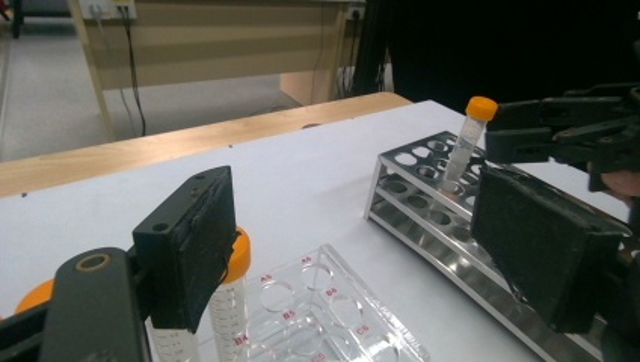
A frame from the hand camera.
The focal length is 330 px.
Query: So how far away from us is the surface at (526, 83) in this picture? No need to be exact.
Result: Close to 1.0 m.
Query: Which is closest to the camera between the surface at (180, 73) and the surface at (384, 166)?
Result: The surface at (384, 166) is nearer.
Query: The surface at (384, 166) and the surface at (230, 326): distance? No need to be exact.
Result: 0.2 m or so.
Query: Where along the depth axis is the surface at (181, 58), counting from the camera? No need to be exact.
Result: 1.4 m, roughly.
Query: Estimate the camera's range to the surface at (261, 21). No need to be exact.
Result: 1.5 m or so.
Query: what is distance of the surface at (104, 109) to the camera
No need to be exact.
Result: That's 1.4 m.
Query: Say how far the surface at (104, 109) is from the surface at (181, 58). No need to be exact.
Result: Straight line: 0.4 m.
